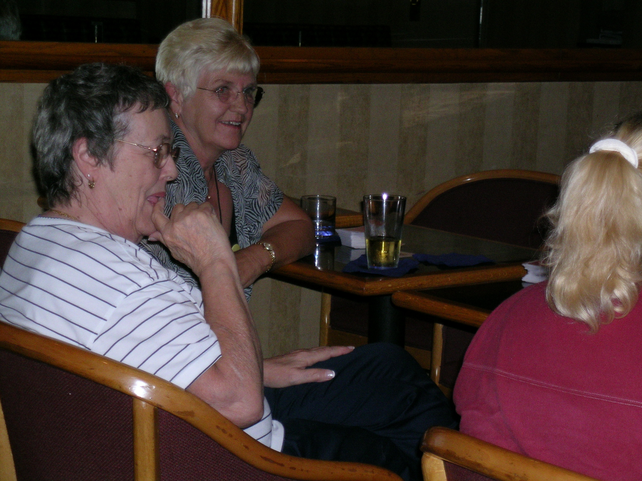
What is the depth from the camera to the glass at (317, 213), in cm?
410.4
